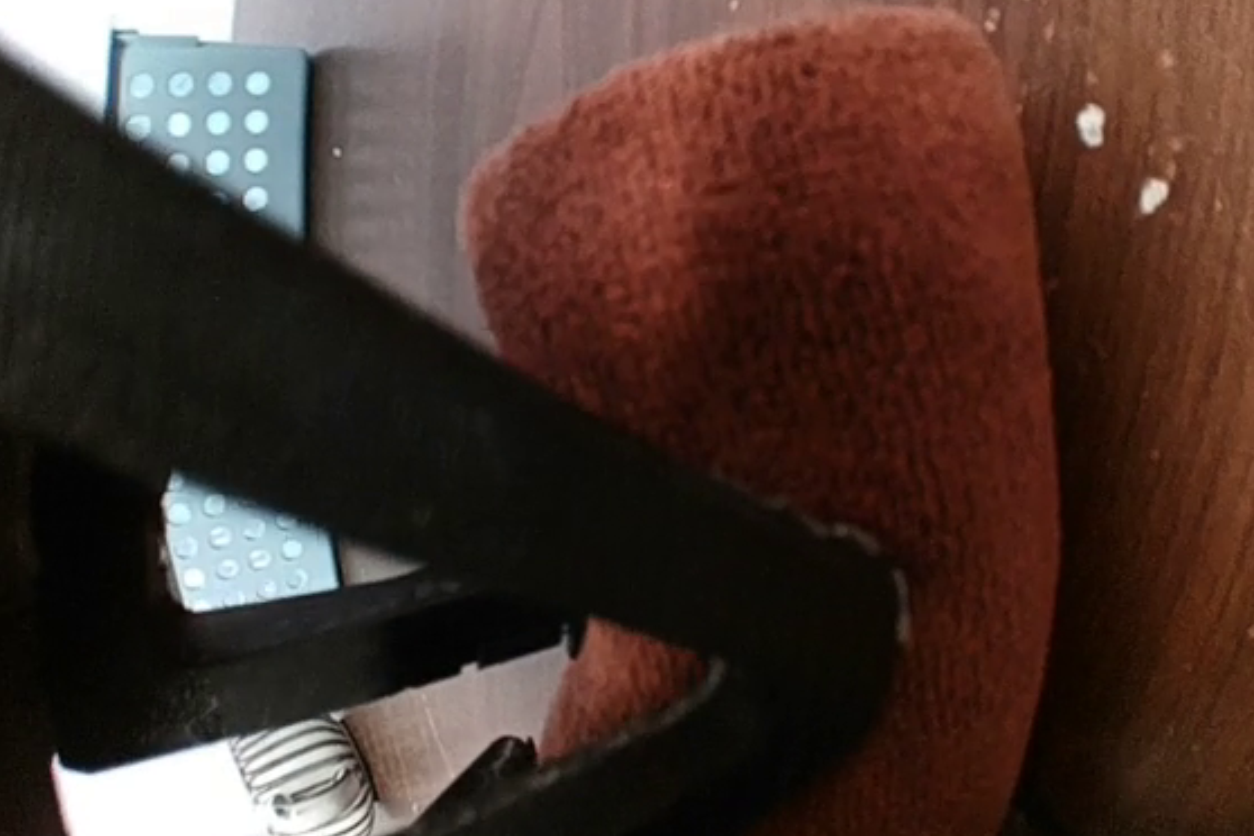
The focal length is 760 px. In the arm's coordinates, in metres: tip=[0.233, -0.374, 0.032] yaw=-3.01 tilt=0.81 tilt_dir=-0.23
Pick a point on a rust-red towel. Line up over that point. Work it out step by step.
Rust-red towel: at (756, 252)
Going straight down, the gripper lands at: (839, 718)
Error right in the image: about 0.016 m (measured in the arm's xy plane; from this camera angle, the point appears left of the landing spot)
Error up in the image: about 0.067 m
Image right, in the arm's axes = (cos(yaw), sin(yaw)) = (cos(-3.01), sin(-3.01)) = (-0.991, -0.131)
Image up, in the arm's axes = (-sin(yaw), cos(yaw)) = (0.131, -0.991)
Move = error right * image right + error up * image up = 0.016 * (-0.991, -0.131) + 0.067 * (0.131, -0.991) = (-0.007, -0.068) m
New position = tip + move = (0.233, -0.374) + (-0.007, -0.068) = (0.226, -0.442) m
Length of the move = sqrt((-0.007)^2 + (-0.068)^2) = 0.068 m
Already lined up (within 0.02 m)? 0.068 >= 0.02, so no
